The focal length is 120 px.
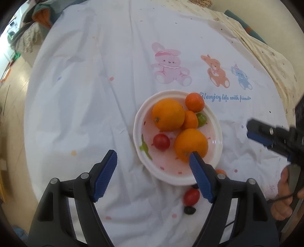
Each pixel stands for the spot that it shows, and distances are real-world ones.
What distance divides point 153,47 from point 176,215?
42.9cm

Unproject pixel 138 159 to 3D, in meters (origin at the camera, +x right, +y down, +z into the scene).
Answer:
(-0.024, 0.065, 0.194)

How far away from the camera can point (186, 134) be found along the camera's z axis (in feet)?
0.666

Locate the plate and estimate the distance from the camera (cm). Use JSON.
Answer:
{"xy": [216, 131], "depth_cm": 24.2}

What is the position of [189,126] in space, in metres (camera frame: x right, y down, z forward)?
(0.071, 0.010, 0.218)

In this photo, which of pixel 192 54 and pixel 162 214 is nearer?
pixel 162 214

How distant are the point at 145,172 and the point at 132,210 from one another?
0.256ft

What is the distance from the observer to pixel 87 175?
2.75 inches

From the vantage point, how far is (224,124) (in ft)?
0.879

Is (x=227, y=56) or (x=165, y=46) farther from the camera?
(x=227, y=56)

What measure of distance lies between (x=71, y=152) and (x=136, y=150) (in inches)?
4.52

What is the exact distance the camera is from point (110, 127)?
0.199 m

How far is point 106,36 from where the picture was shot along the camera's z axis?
0.861 ft

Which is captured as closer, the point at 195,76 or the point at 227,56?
the point at 195,76

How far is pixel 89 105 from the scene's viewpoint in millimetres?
194

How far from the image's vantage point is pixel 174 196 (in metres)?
0.192

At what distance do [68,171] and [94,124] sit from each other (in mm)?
99

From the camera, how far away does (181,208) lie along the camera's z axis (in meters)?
0.183
